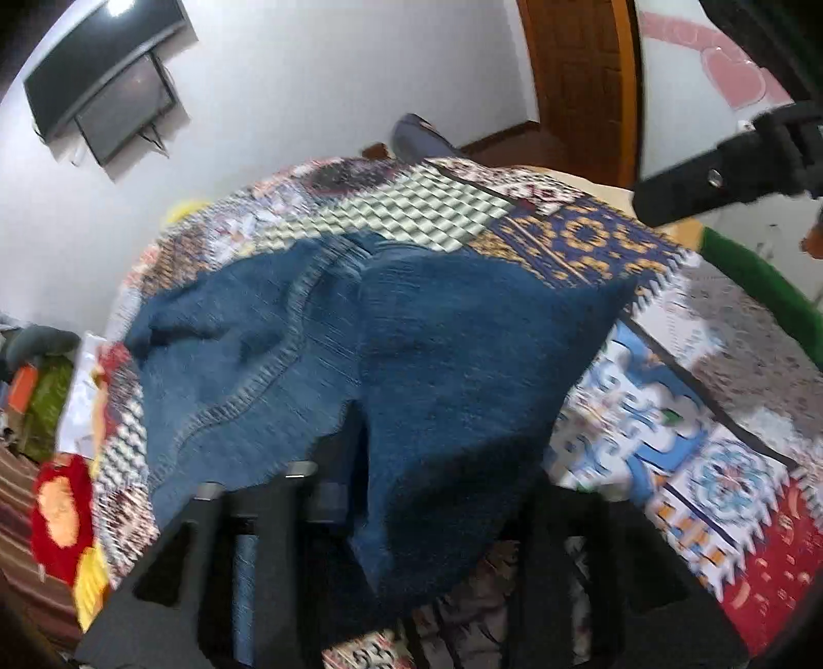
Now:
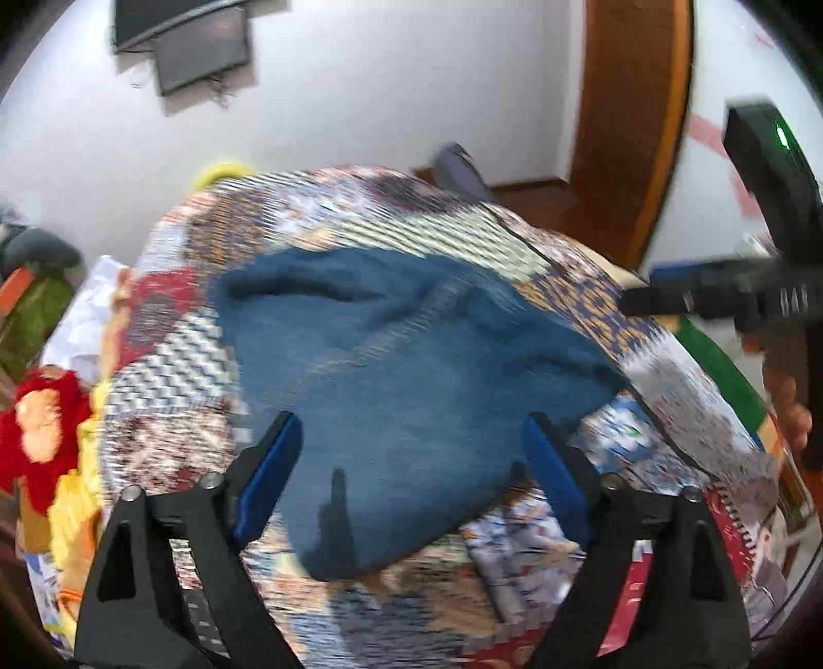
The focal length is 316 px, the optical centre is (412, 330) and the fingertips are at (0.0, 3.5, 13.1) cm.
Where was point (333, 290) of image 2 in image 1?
[196, 330]
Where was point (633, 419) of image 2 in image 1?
[666, 396]
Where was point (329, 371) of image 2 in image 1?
[194, 436]
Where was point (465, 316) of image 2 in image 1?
[325, 320]
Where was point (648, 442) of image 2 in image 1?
[694, 429]
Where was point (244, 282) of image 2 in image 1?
[133, 342]
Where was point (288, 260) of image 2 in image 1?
[157, 307]
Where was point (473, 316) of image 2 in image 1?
[332, 316]
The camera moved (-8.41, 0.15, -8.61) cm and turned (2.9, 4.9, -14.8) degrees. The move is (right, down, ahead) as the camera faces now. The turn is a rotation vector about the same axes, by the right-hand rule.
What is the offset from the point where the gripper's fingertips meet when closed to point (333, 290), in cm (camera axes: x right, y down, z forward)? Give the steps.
Match in image 1: (196, 330)
Lens distortion: too large to triangulate
Depth ≈ 24.7 cm
Right of the camera ≈ -6.4 cm
Down from the camera ≈ -3.2 cm
Offset = (right, down, depth) - fingertips = (-6.4, -3.2, 24.7) - (0.0, 3.5, 13.1) = (-6.4, -6.7, 11.6) cm
Between the fingers? no
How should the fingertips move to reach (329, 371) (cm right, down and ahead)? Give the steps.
Match in image 1: (194, 436)
Lens distortion: too large to triangulate
Depth ≈ 21.0 cm
Right of the camera ≈ -5.7 cm
Down from the camera ≈ 2.8 cm
Offset = (right, down, depth) - fingertips = (-5.7, 2.8, 21.0) - (0.0, 3.5, 13.1) = (-5.7, -0.7, 7.9) cm
Between the fingers? no
